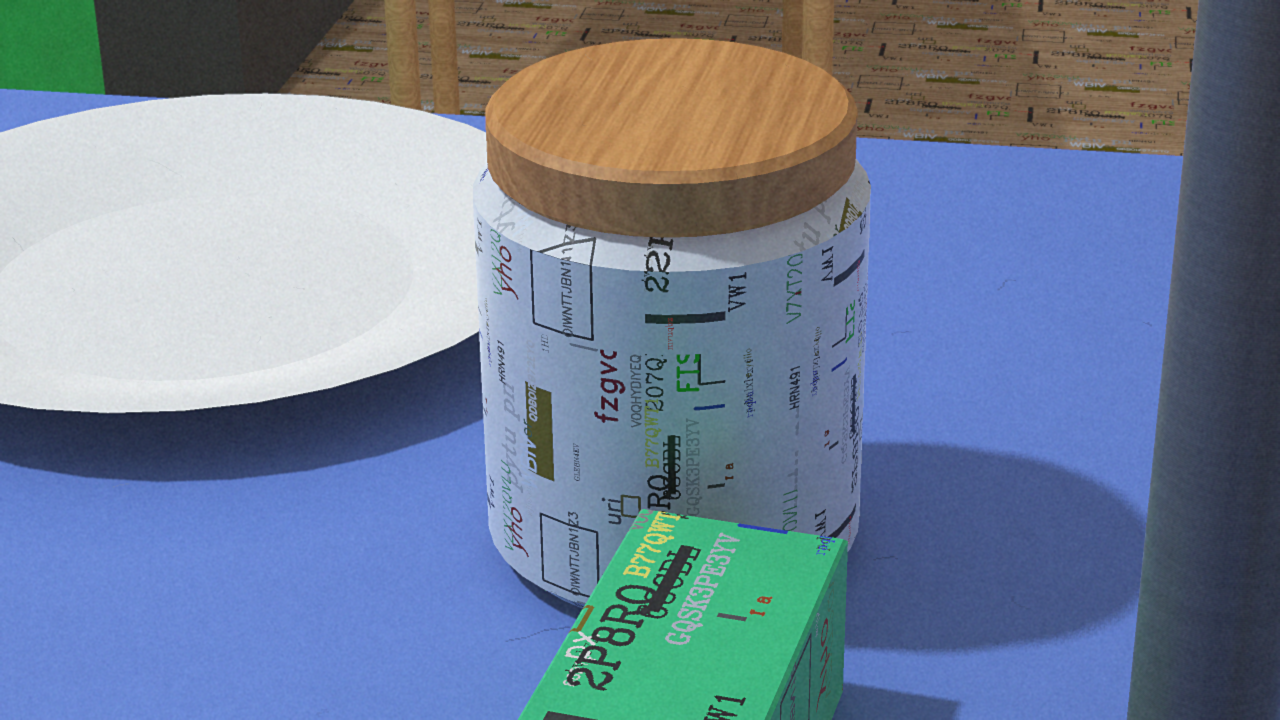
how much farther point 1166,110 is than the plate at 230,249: 204.3 centimetres
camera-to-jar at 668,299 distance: 49.8 centimetres
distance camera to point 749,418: 51.5 centimetres
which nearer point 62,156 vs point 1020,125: point 62,156
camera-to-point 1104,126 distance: 271.4 centimetres
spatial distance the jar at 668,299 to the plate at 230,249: 24.8 centimetres
